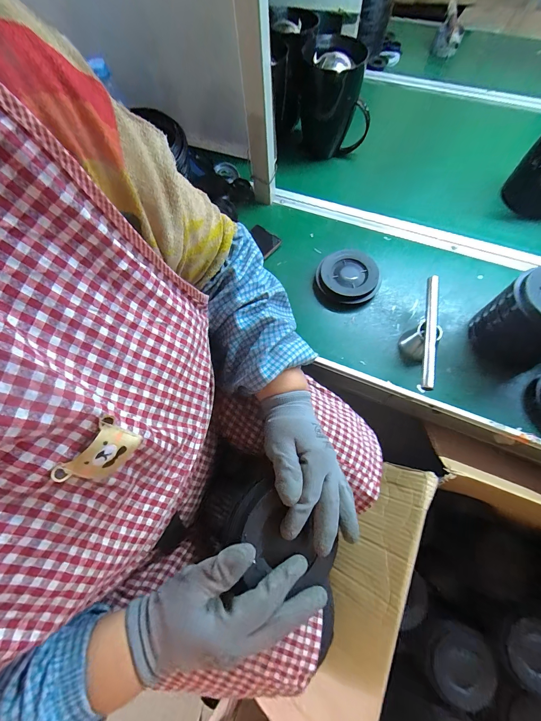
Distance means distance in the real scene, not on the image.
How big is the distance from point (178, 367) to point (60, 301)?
0.097m

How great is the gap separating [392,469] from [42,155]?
58.8cm

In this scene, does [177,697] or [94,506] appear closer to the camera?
[94,506]

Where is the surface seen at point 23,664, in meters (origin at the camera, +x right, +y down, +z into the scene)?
(-0.184, 0.227, 0.221)

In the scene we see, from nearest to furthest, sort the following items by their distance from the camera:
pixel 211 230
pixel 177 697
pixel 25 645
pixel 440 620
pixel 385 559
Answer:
pixel 25 645 → pixel 211 230 → pixel 385 559 → pixel 440 620 → pixel 177 697

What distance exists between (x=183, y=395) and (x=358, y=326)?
15.30 inches

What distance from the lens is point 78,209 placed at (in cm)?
17.4

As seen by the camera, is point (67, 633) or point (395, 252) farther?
point (395, 252)

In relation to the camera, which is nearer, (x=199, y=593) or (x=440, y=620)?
(x=199, y=593)

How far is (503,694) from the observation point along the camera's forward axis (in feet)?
1.783

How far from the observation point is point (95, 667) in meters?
0.234

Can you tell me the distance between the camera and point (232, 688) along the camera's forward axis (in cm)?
30.4

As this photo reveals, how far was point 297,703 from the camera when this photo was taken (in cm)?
42.5

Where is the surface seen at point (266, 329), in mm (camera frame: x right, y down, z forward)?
(-4, -34, 330)

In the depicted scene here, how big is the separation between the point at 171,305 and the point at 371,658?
0.517 metres

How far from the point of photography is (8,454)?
159 mm

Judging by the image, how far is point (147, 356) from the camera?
0.229 m

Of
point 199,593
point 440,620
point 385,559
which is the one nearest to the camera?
point 199,593

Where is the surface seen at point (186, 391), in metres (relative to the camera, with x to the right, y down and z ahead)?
(-0.076, 0.028, 0.269)

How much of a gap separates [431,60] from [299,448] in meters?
1.213

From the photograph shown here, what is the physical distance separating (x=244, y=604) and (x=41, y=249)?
297 millimetres

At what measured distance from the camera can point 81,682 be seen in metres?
0.226

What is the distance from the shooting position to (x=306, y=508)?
10.89 inches
